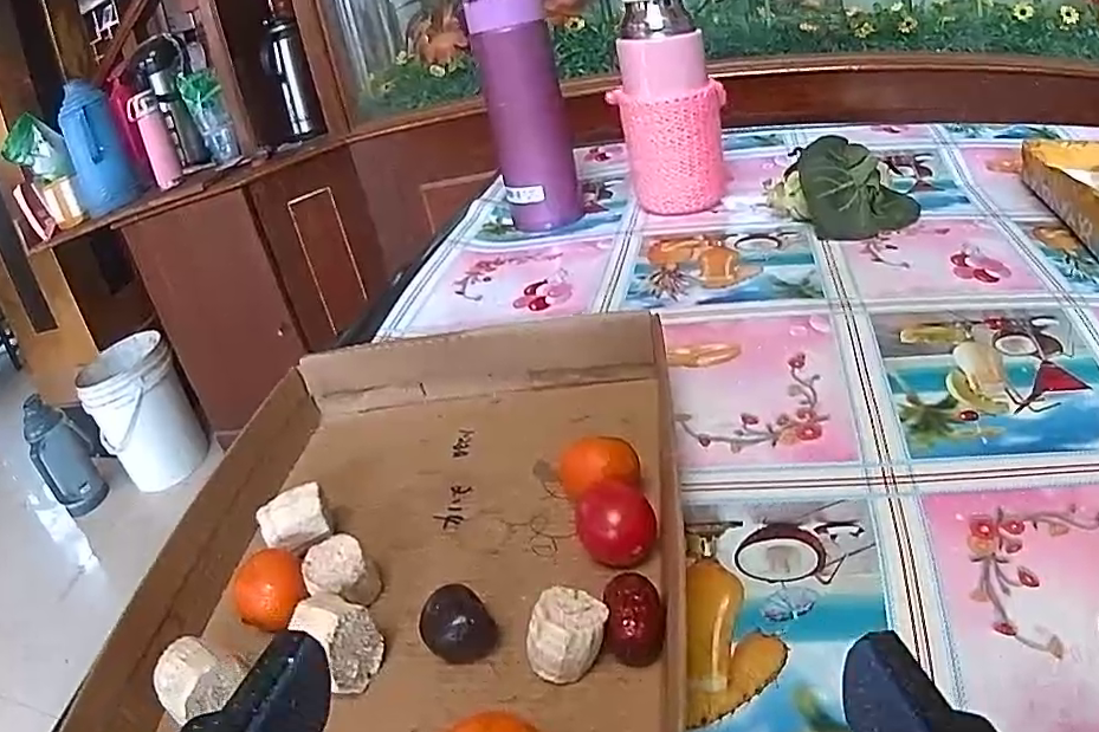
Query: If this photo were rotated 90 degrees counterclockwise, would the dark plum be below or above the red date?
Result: Below
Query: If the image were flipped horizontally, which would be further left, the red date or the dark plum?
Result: The red date
